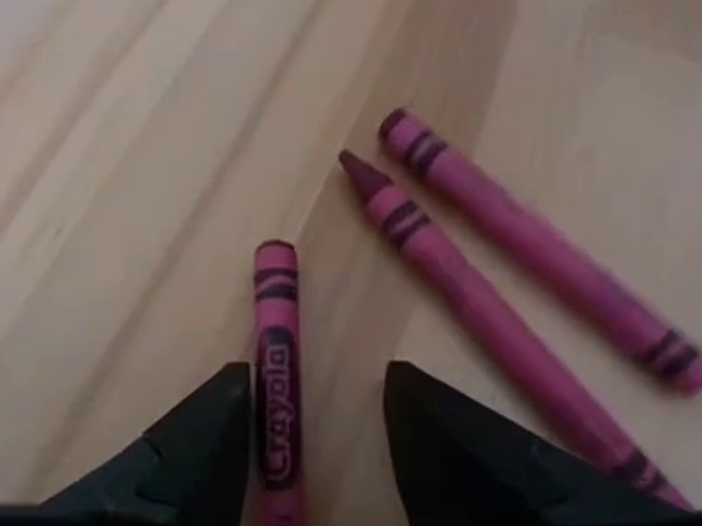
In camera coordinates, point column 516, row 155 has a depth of 122 millimeters.
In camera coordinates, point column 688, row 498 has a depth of 98 millimeters.
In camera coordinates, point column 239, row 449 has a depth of 84 millimeters.
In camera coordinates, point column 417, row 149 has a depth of 114 millimeters.
